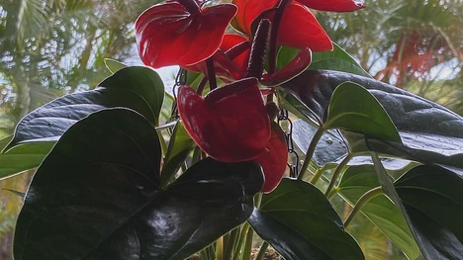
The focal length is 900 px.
the heart-shaped leaf at (119,212) camera distance: 48.7 centimetres
range point (303,191) to the heart-shaped leaf at (119,212): 13.5 centimetres
lens-to-point (303,191) distance: 56.9 centimetres
distance from camera to point (223,203): 50.0 centimetres
